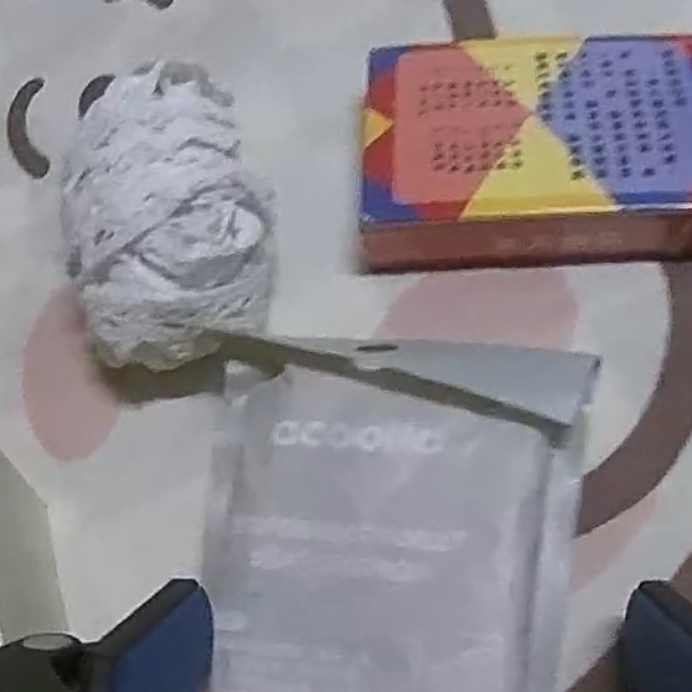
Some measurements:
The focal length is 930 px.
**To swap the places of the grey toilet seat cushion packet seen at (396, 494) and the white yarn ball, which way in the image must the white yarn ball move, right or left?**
Right.

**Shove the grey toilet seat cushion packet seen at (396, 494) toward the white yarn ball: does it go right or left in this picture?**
Left.

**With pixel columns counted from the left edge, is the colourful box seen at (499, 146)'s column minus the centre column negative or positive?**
Positive.

